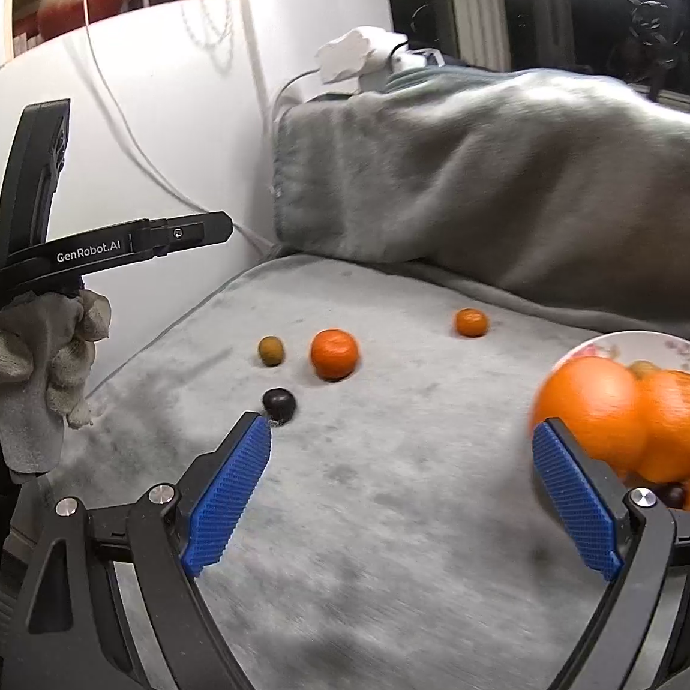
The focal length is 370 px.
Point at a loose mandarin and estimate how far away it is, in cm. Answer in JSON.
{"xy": [335, 354], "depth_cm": 28.9}
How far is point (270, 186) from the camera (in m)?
0.473
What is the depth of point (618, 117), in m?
0.204
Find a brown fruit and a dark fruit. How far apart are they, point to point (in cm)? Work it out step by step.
Brown fruit: pixel (270, 350), depth ≈ 31.5 cm
Dark fruit: pixel (280, 404), depth ≈ 26.3 cm
Offset across the image ≈ 4.4 cm
Depth offset = 31.5 - 26.3 = 5.2 cm
Straight-line distance = √(offset across the image² + depth offset²) = √(4.4² + 5.2²) = 6.8 cm
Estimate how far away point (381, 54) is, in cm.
29.9
